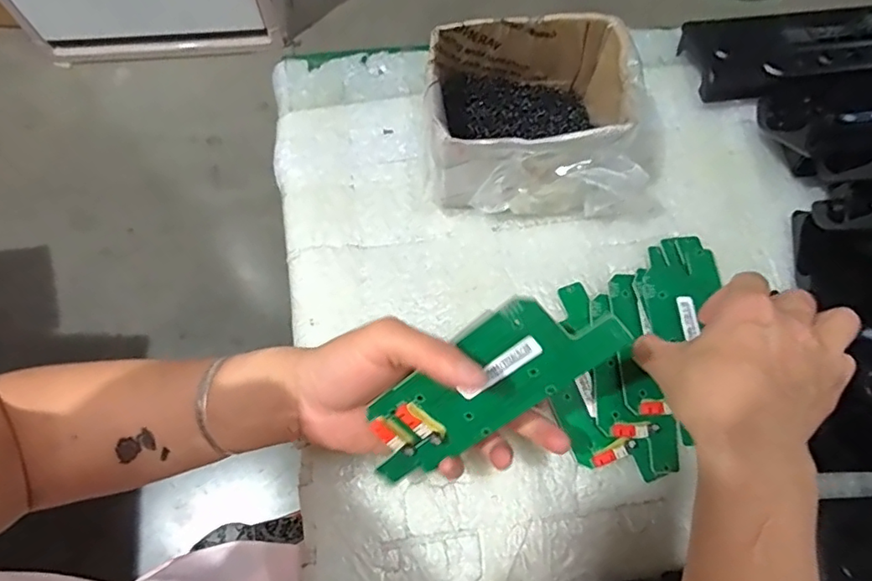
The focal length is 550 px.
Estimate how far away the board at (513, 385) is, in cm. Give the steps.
Edges: (377, 472), (617, 318)
Real size ≈ 14.7 cm
Apparent size = √((617 − 377)² + (472 − 318)²) = 285 px
Depth = focal length × real size ÷ apparent size = 550 × 14.7 ÷ 285 = 28.4 cm
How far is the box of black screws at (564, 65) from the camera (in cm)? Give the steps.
Edges: (424, 106), (648, 106)
Real size ≈ 14.8 cm
Apparent size = 648 − 424 = 224 px
Depth = focal length × real size ÷ apparent size = 550 × 14.8 ÷ 224 = 36.3 cm
